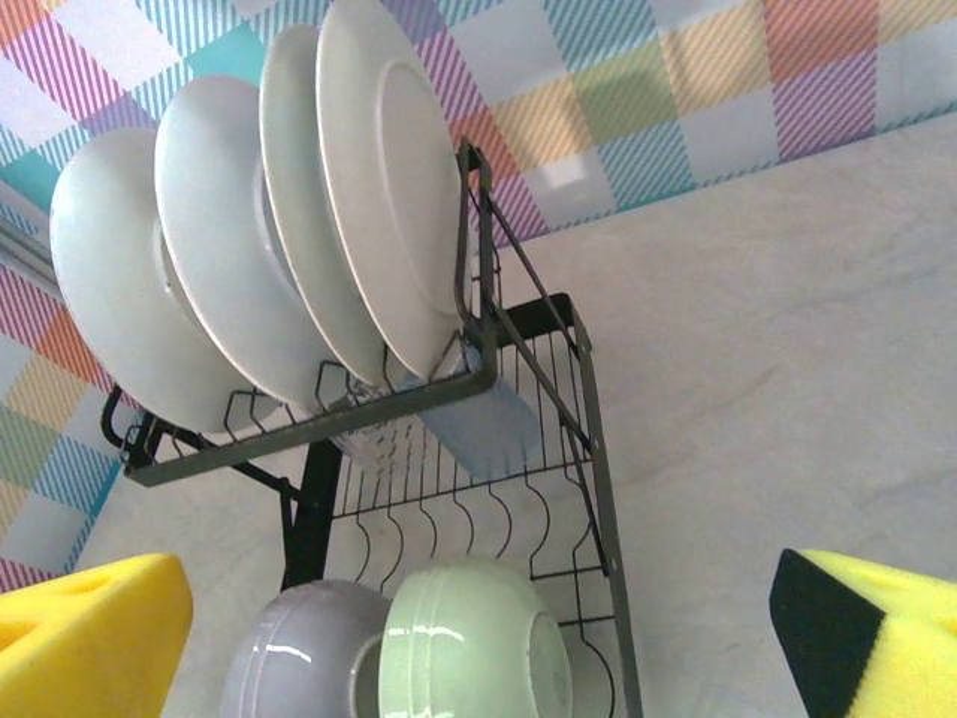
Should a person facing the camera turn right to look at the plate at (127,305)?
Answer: Yes
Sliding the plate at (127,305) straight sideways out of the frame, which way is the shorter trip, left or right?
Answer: Left
